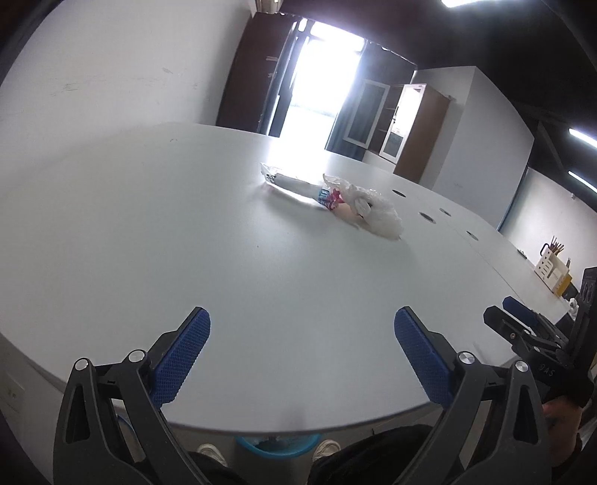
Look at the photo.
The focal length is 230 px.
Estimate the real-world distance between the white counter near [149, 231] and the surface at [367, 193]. around 13.5 inches
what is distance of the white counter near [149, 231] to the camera around 8.9 inches
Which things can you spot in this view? White table, clear plastic bag, cabinet, gripper fingers, shoes, ceiling lights
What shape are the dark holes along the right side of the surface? Round or oval
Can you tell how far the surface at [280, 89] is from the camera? around 116.4 inches
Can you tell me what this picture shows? A gripper with two blue-padded fingers faces a big white tabletop with a few plastic-wrapped things on it, in a room with a bright window or doorway at the back.
